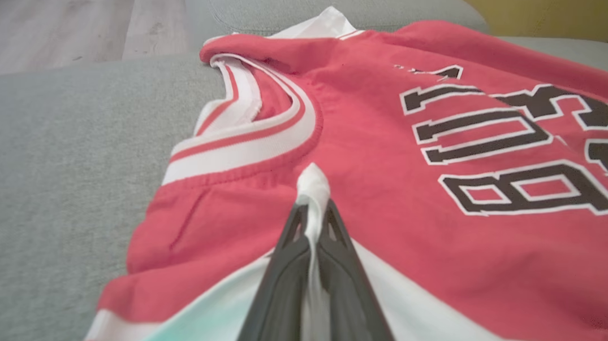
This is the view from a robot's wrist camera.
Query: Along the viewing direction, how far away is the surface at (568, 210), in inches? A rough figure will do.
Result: 4 inches
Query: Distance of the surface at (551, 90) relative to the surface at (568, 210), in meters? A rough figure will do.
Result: 0.11 meters
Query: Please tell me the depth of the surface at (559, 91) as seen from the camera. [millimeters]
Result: 175 millimeters
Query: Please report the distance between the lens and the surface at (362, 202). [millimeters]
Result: 121 millimeters
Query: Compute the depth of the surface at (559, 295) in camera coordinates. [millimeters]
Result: 88 millimeters
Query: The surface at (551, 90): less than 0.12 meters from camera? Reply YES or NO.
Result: NO
